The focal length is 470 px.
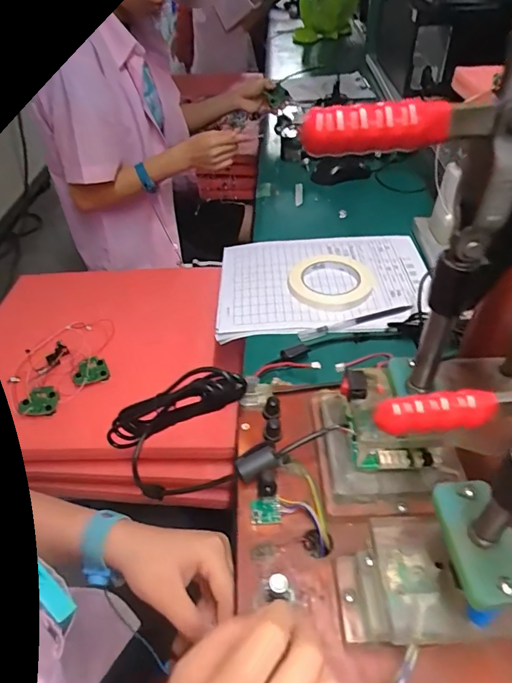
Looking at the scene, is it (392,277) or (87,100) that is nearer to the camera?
(392,277)

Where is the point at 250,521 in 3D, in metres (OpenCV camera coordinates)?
(-0.004, 0.128, 0.336)

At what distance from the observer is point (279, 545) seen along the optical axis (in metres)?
0.32

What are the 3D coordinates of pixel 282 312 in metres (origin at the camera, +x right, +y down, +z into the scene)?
(0.034, -0.037, 0.600)

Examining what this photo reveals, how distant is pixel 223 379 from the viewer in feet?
1.24

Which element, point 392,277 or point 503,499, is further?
point 392,277

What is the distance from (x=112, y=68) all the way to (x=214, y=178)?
0.49 m

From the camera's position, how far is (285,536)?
12.93 inches

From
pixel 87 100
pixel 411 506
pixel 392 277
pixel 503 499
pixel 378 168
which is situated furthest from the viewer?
pixel 378 168

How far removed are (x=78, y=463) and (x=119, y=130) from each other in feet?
1.86

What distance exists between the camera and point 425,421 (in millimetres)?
166

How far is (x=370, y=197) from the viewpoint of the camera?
83.9cm

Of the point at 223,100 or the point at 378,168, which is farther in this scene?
the point at 223,100

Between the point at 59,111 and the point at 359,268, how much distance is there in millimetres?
547

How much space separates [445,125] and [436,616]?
0.25m

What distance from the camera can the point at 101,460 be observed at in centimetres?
65.7

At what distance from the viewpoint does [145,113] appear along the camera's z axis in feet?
2.74

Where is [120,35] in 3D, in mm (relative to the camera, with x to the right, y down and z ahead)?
(-215, -484, 750)

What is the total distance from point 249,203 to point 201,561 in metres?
1.05

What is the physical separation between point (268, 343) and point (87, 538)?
0.30 meters

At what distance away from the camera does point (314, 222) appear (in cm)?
82.4

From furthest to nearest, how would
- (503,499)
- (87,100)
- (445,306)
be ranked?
(87,100) > (445,306) > (503,499)

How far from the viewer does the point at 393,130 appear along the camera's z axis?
0.20 m
